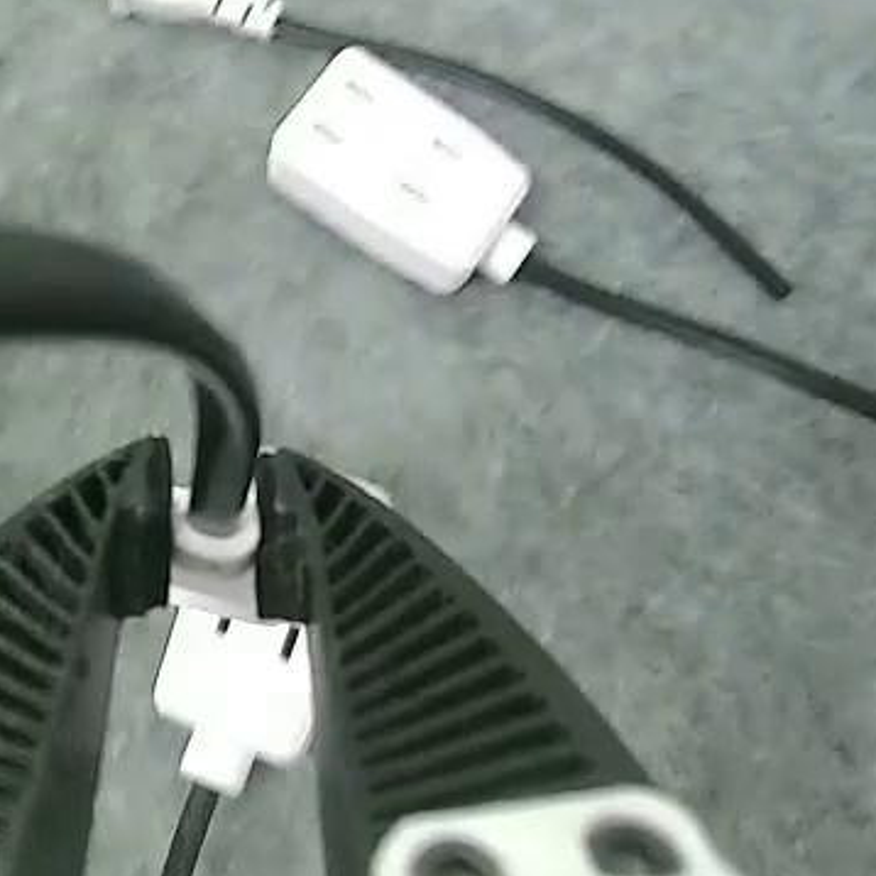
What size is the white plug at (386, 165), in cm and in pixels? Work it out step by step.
Actual size ≈ 5.7 cm
Edges: (298, 104), (523, 260)
Apparent size = √((523 - 298)² + (260 - 104)²) = 274 px
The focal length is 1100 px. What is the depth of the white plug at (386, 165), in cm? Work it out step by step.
Distance from the camera = focal length × actual size / apparent size = 1100 × 5.7 / 274 = 22.9 cm
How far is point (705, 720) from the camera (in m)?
0.205
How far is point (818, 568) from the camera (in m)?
0.214
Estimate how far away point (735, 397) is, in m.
0.226
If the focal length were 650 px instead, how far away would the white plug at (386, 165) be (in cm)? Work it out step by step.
Distance from the camera = focal length × actual size / apparent size = 650 × 5.7 / 274 = 13.5 cm
